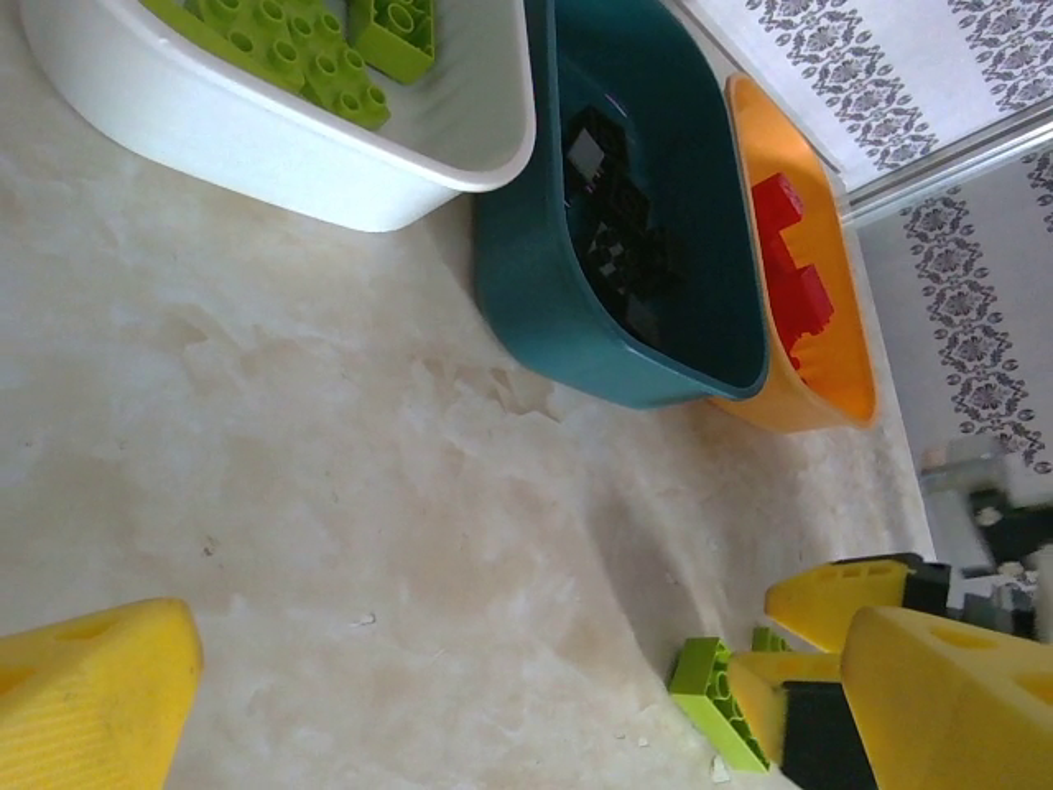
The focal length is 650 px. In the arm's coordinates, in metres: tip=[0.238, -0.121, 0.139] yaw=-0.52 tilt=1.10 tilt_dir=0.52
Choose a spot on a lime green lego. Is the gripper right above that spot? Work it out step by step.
Lime green lego: pixel (392, 32)
Where the gripper would land: (194, 659)
Offset right in the picture ~ 0.021 m
Offset up in the picture ~ 0.248 m
Picture right, in the arm's axes = (cos(yaw), sin(yaw)) = (cos(-0.52), sin(-0.52)) = (0.868, -0.497)
Picture up, in the arm's axes = (-sin(yaw), cos(yaw)) = (0.497, 0.868)
Move = offset right * picture right + offset up * picture up = 0.021 * (0.868, -0.497) + 0.248 * (0.497, 0.868) = (0.141, 0.205) m
New position = tip + move = (0.238, -0.121) + (0.141, 0.205) = (0.379, 0.084) m
Length of the move = sqrt(0.141**2 + 0.205**2) = 0.249 m
Lined up (within 0.02 m)? 0.249 >= 0.02, so no
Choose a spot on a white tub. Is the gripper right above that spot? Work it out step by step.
White tub: pixel (173, 102)
Where the gripper would land: (194, 659)
Offset right in the picture ~ -0.050 m
Offset up in the picture ~ 0.136 m
Picture right, in the arm's axes = (cos(yaw), sin(yaw)) = (cos(-0.52), sin(-0.52)) = (0.868, -0.497)
Picture up, in the arm's axes = (-sin(yaw), cos(yaw)) = (0.497, 0.868)
Move = offset right * picture right + offset up * picture up = -0.050 * (0.868, -0.497) + 0.136 * (0.497, 0.868) = (0.024, 0.143) m
New position = tip + move = (0.238, -0.121) + (0.024, 0.143) = (0.262, 0.022) m
Length of the move = sqrt(0.024**2 + 0.143**2) = 0.145 m
Lined up (within 0.02 m)? 0.145 >= 0.02, so no
